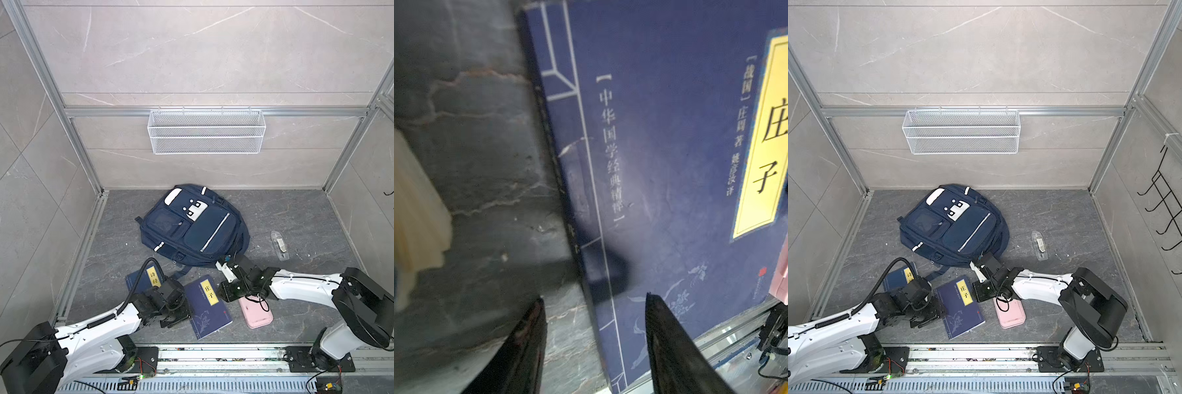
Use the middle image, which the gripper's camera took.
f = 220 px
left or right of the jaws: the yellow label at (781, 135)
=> right
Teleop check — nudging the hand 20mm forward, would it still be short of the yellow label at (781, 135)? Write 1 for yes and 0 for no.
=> 1
